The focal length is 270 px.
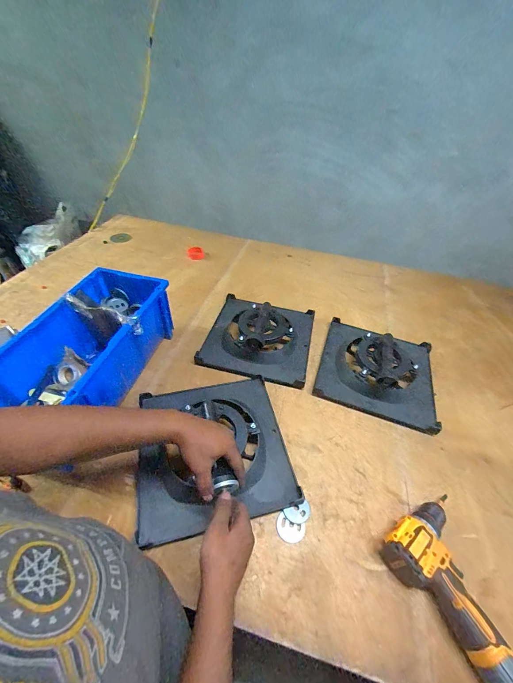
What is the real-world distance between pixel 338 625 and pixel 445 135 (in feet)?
3.967

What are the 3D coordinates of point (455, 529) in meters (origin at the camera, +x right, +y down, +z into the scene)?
(0.366, 0.347, 0.501)

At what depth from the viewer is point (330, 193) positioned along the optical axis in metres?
1.008

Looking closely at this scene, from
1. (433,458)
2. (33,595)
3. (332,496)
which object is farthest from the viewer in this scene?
(433,458)

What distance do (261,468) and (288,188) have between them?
0.989 m

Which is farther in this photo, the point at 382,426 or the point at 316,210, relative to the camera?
the point at 316,210

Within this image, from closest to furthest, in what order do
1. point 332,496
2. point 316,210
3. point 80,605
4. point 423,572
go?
point 80,605
point 423,572
point 332,496
point 316,210

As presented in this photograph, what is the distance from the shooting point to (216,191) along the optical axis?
1.112 m

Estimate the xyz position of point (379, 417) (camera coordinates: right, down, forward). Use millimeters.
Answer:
(292, 180, 647)

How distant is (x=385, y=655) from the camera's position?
0.388 meters

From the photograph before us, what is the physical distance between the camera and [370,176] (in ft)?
3.093

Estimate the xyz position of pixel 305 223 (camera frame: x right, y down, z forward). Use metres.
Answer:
(0.200, -0.481, 1.107)

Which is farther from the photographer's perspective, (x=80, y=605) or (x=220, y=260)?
(x=220, y=260)

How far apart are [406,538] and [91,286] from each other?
2.700 feet

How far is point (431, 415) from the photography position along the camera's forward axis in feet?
2.040

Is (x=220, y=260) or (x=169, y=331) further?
(x=220, y=260)

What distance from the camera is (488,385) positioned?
2.435 feet

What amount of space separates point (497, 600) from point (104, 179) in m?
1.536

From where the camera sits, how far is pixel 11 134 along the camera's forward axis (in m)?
0.949

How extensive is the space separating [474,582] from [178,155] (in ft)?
4.312

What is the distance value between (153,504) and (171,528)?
50mm

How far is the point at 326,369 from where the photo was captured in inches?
28.31

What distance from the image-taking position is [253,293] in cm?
90.8
